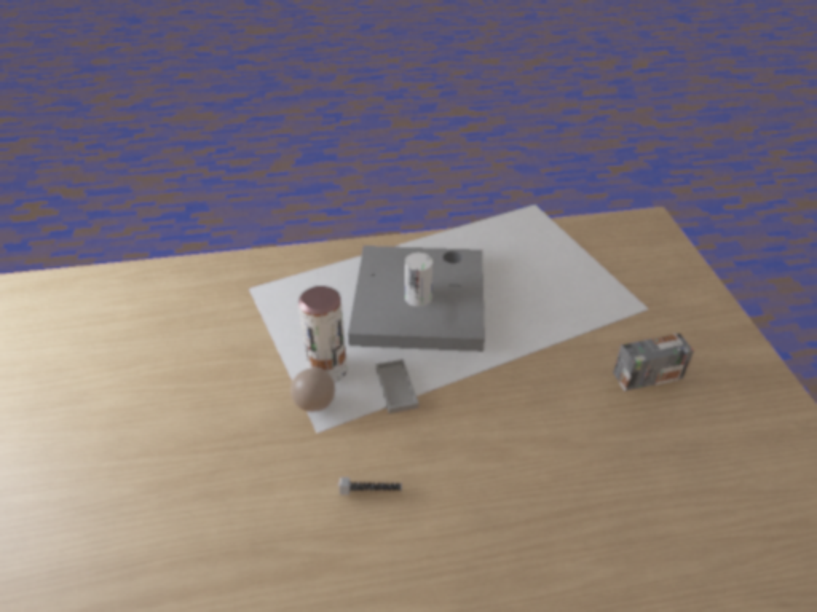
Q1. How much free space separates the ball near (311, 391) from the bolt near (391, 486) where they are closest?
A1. 4 inches.

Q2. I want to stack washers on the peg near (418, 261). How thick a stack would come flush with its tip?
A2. 3 inches.

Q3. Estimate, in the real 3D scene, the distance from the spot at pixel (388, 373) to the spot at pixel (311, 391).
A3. 5 inches.

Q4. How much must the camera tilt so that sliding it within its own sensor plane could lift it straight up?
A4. 42°.

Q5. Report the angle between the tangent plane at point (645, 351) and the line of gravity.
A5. 88°.

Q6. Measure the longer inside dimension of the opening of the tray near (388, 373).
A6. 3 inches.

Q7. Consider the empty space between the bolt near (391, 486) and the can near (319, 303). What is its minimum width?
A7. 6 inches.

